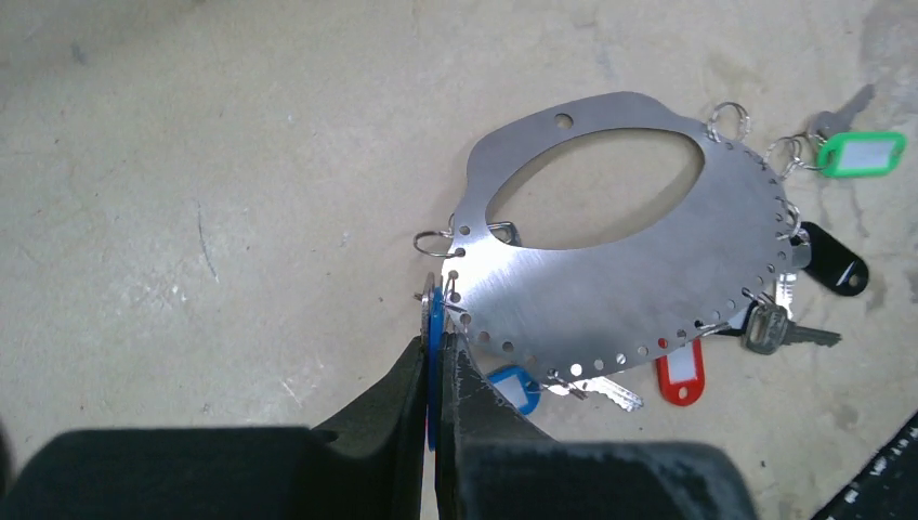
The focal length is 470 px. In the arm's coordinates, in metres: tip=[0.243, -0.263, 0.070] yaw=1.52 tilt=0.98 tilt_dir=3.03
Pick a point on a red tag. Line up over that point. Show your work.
Red tag: at (680, 367)
Spot straight below the gripper: (435, 337)
Offset right in the image ≈ 0.112 m
Offset up in the image ≈ -0.014 m
Image right, in the arm's axes = (cos(yaw), sin(yaw)) = (cos(1.52), sin(1.52)) = (0.051, 0.999)
Image up, in the arm's axes = (-sin(yaw), cos(yaw)) = (-0.999, 0.051)
Move = offset right · image right + offset up · image up = 0.112 · (0.051, 0.999) + (-0.014) · (-0.999, 0.051) = (0.020, 0.111) m
Target = tip + move = (0.243, -0.263) + (0.020, 0.111) = (0.263, -0.152) m
Length of the move = √(0.020² + 0.111²) = 0.113 m
Lined up already (within 0.02 m)? 0.113 ≥ 0.02, so no
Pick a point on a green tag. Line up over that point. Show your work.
Green tag: at (859, 154)
Spot straight below the gripper: (435, 337)
Offset right in the image ≈ 0.212 m
Offset up in the image ≈ 0.091 m
Image right, in the arm's axes = (cos(yaw), sin(yaw)) = (cos(1.52), sin(1.52)) = (0.051, 0.999)
Image up, in the arm's axes = (-sin(yaw), cos(yaw)) = (-0.999, 0.051)
Move = offset right · image right + offset up · image up = 0.212 · (0.051, 0.999) + 0.091 · (-0.999, 0.051) = (-0.080, 0.216) m
Target = tip + move = (0.243, -0.263) + (-0.080, 0.216) = (0.163, -0.047) m
Length of the move = √((-0.080)² + 0.216²) = 0.230 m
Lined up already (within 0.02 m)? 0.230 ≥ 0.02, so no
